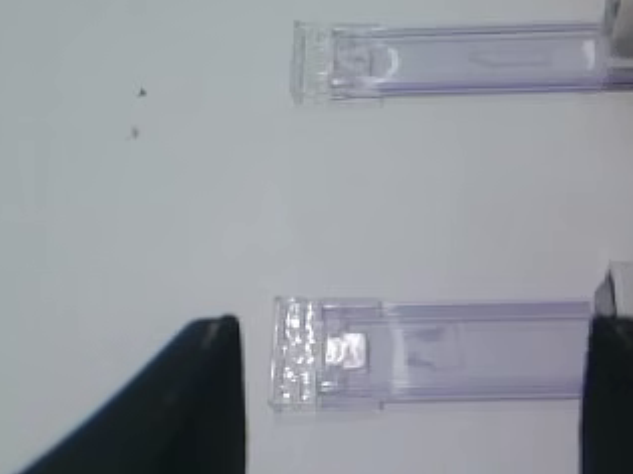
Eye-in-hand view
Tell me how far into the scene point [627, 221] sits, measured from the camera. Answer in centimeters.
Roughly 34.7 cm

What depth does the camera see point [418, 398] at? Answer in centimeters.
Roughly 32.5 cm

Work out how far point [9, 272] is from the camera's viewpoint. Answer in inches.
Roughly 14.4 in

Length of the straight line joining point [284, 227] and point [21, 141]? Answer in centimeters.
Roughly 11.3 cm

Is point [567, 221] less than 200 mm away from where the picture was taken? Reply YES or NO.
NO

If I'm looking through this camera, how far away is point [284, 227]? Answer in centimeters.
Roughly 36.1 cm

